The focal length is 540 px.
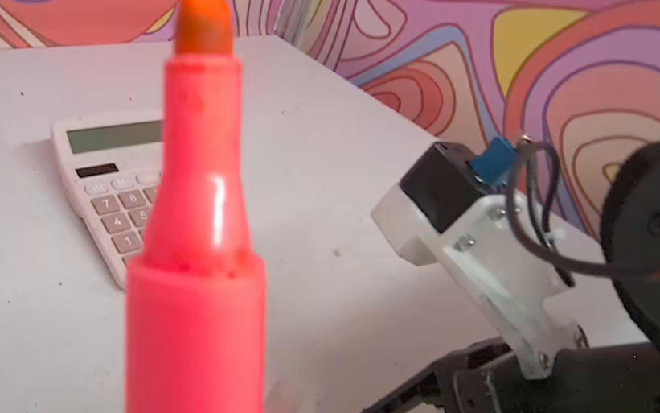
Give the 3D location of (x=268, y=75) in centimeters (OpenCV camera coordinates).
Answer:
(-8.2, -16.1, 70.6)

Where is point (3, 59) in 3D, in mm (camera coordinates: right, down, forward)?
(-335, -142, 492)

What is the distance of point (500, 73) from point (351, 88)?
17.8 centimetres

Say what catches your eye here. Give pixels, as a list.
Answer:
- pen (193, 373)

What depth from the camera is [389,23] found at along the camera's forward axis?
81.3 centimetres

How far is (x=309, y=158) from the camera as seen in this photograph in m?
0.574

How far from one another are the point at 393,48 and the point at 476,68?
0.120 metres

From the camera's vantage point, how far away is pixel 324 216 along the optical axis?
498 millimetres

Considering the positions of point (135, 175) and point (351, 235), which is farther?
point (351, 235)

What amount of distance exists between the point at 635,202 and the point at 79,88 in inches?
19.04

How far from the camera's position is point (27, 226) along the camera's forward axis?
0.338 meters

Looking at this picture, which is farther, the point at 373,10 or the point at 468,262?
the point at 373,10

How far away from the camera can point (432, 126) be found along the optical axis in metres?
0.811

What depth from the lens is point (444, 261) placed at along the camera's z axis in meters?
0.244

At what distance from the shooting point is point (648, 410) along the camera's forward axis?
209 mm

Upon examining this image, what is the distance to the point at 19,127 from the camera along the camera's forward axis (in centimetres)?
41.6

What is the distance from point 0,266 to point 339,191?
0.322 metres

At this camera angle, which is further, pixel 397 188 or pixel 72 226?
pixel 72 226
